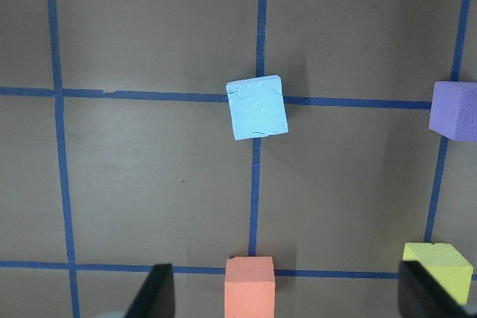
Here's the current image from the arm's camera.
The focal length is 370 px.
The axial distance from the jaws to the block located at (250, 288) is 27.5 cm.
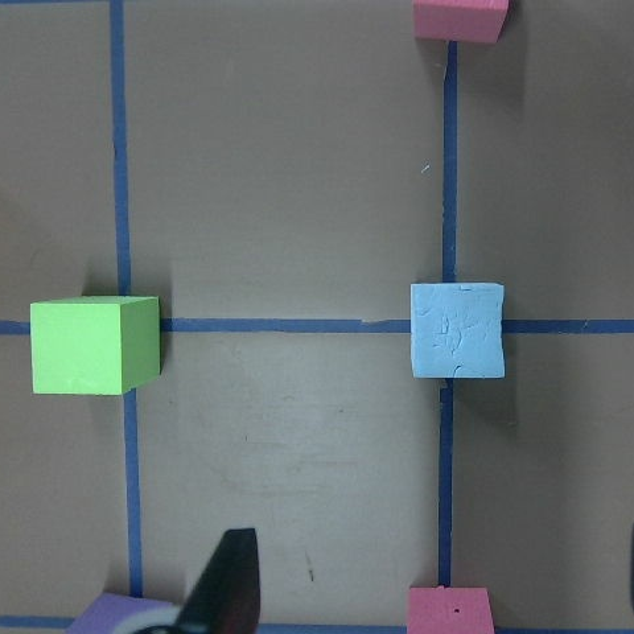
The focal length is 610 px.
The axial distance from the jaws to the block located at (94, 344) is 24.2 cm.
